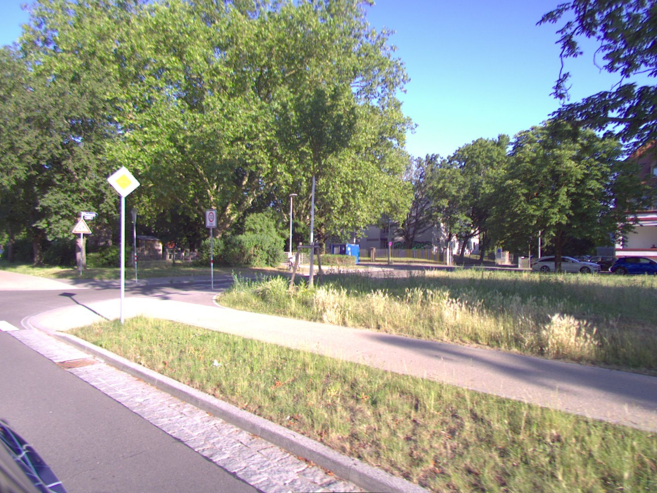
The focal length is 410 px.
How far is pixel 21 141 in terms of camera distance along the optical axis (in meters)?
18.4

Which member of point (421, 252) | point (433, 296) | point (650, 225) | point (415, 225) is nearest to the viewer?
point (433, 296)

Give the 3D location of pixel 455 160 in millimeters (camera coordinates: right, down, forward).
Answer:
(17243, -11275, 54584)

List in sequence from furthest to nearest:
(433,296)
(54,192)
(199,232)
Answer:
(199,232) → (54,192) → (433,296)

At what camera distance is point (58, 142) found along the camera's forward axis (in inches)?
767

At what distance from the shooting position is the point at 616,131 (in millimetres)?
8638

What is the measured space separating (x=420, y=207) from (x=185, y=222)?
35.0 m

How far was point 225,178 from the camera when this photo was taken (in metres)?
22.1

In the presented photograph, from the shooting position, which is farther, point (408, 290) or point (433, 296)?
point (408, 290)

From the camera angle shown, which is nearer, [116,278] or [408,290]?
[408,290]

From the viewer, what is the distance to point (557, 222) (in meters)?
28.1

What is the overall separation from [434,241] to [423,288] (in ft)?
200

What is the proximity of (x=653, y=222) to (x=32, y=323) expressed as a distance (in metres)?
44.7

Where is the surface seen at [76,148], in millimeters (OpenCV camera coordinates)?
(-12250, -4631, 20503)

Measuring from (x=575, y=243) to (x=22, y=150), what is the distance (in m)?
48.7

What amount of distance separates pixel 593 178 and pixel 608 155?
262cm

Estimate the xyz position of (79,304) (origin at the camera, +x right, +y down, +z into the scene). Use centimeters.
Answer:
(-636, 145, 1076)

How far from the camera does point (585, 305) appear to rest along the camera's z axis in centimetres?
734

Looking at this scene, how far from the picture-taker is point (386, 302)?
8.23 metres

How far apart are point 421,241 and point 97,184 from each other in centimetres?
5471

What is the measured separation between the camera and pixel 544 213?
2751 cm

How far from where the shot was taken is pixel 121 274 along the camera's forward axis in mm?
21595
